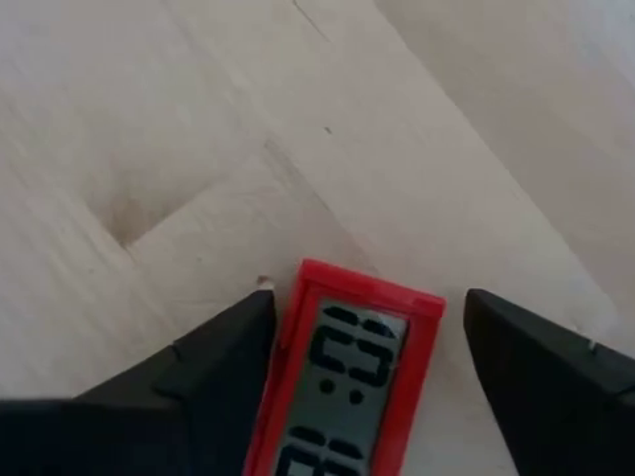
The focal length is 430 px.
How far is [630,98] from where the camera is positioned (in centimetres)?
11.8

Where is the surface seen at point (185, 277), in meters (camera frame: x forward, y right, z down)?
(0.106, -0.032, 0.010)

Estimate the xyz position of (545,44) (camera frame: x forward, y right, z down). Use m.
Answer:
(0.118, 0.064, -0.055)

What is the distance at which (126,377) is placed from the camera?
6.4 centimetres

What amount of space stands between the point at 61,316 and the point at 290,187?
6.3 cm

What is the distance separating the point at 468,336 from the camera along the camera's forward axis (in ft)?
0.337

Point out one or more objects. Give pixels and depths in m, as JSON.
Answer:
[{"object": "grey digit display", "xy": [349, 377], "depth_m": 0.096}]

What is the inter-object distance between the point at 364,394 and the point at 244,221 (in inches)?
1.98

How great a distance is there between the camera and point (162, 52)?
0.110 metres

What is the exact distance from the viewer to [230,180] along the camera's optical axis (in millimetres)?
109

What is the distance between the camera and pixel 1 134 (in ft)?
0.347

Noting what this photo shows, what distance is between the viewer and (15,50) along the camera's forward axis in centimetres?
10.7

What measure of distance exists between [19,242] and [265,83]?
0.071 m

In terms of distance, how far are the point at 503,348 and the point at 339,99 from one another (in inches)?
2.83

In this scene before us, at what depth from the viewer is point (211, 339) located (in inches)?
3.05
